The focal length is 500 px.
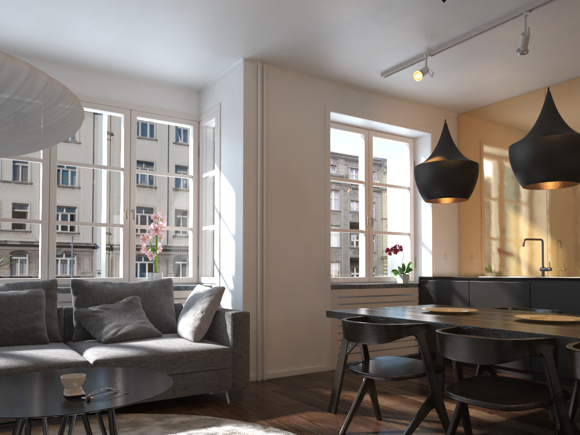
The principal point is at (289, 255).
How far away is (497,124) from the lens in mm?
5459

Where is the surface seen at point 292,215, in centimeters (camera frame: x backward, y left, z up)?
(-459, -2, 36)

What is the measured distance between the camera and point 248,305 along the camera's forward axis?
4.31 meters

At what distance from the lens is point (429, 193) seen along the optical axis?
10.6 feet

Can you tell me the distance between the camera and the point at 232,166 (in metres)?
4.49

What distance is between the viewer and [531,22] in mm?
3711

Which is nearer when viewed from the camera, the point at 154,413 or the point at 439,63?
the point at 154,413

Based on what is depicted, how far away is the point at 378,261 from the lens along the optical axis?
197ft

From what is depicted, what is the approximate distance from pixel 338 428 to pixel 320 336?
1733 millimetres

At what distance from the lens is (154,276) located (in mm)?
4619

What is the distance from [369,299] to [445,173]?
7.12 ft

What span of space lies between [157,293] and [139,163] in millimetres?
52128

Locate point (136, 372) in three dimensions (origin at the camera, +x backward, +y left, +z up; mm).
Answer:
(-2334, 714, -549)

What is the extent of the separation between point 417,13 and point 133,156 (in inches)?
109

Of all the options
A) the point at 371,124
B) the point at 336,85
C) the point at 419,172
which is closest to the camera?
the point at 419,172

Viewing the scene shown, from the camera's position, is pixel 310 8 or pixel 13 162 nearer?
pixel 310 8

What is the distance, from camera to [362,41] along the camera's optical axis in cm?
402

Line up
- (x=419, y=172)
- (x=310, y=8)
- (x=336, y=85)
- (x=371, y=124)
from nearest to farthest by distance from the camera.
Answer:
(x=419, y=172) < (x=310, y=8) < (x=336, y=85) < (x=371, y=124)

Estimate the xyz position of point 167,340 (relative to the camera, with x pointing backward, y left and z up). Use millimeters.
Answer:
(-3667, 898, -622)

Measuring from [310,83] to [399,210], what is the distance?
18608 millimetres

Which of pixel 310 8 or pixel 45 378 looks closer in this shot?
pixel 45 378

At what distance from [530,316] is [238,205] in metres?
2.50

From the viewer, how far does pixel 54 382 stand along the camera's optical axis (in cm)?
213
